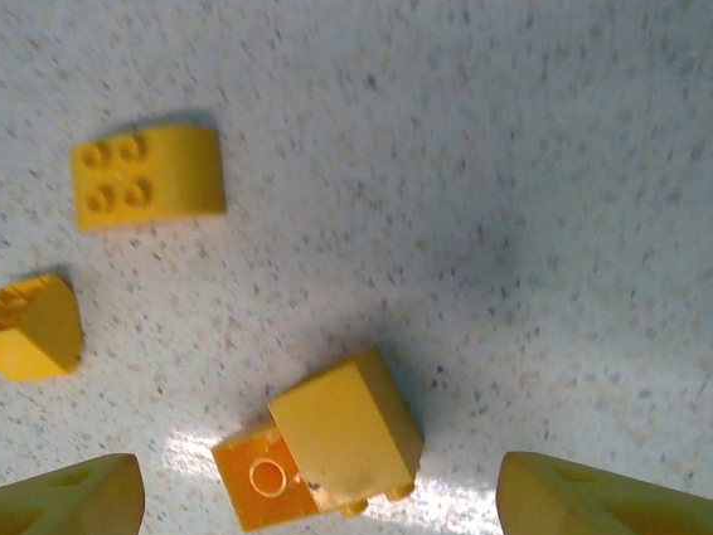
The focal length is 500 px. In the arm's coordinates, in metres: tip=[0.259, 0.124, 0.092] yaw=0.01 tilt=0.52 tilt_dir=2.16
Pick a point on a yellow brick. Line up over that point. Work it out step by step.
Yellow brick: pixel (151, 174)
Spot straight below the gripper: (371, 411)
Offset right in the picture ~ -0.080 m
Offset up in the picture ~ 0.076 m
Picture right, in the arm's axes = (cos(yaw), sin(yaw)) = (cos(0.01), sin(0.01)) = (1.000, 0.010)
Picture up, in the arm's axes = (-sin(yaw), cos(yaw)) = (-0.010, 1.000)
Move = offset right * picture right + offset up * picture up = -0.080 * (1.000, 0.010) + 0.076 * (-0.010, 1.000) = (-0.081, 0.075) m
New position = tip + move = (0.259, 0.124) + (-0.081, 0.075) = (0.178, 0.199) m
Length of the move = sqrt((-0.081)**2 + 0.075**2) = 0.110 m
Lined up already (within 0.02 m)? 0.110 >= 0.02, so no
